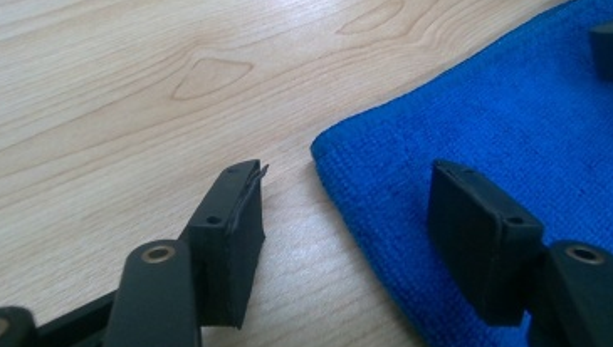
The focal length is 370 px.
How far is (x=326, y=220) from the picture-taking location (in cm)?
11.2

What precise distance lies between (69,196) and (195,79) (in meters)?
0.055

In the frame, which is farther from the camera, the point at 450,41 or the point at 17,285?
the point at 450,41

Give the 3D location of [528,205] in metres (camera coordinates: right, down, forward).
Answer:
(0.061, 0.009, 0.100)

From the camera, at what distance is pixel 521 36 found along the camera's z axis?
0.132 meters

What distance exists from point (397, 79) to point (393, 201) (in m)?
0.061

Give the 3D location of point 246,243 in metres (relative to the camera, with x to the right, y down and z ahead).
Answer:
(-0.013, 0.015, 0.078)

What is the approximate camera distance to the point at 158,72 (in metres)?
0.129

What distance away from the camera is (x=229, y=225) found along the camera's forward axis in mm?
69

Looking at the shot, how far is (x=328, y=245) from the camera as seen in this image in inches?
4.29

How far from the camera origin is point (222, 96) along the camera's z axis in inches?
5.03

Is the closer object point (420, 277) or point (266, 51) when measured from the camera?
point (420, 277)

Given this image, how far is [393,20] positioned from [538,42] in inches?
2.13

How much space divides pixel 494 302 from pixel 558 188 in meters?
0.051

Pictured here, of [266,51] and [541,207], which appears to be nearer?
[541,207]

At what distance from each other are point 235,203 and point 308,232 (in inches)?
1.57

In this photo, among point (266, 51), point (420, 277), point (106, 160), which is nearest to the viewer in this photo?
point (420, 277)

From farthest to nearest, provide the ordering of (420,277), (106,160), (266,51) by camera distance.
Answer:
1. (266,51)
2. (106,160)
3. (420,277)

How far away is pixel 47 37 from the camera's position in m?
0.132

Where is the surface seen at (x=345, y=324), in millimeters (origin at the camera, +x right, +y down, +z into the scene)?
(11, 41, 100)

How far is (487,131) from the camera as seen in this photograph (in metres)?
0.111

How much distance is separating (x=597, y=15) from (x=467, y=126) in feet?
0.242

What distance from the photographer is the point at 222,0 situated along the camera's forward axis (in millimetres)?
146
